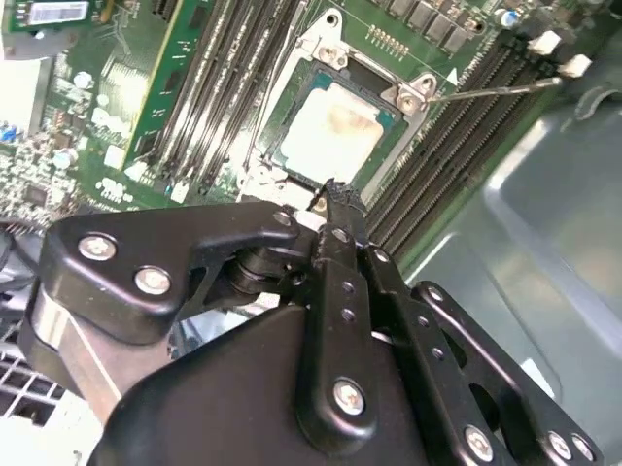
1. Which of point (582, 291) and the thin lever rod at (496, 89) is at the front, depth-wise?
point (582, 291)
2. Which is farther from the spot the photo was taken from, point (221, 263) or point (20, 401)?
point (20, 401)
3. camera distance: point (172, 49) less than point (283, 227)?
no
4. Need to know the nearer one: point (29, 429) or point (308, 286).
point (308, 286)
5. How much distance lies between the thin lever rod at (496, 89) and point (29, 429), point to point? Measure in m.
0.31 m
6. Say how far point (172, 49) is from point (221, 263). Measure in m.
0.11 m
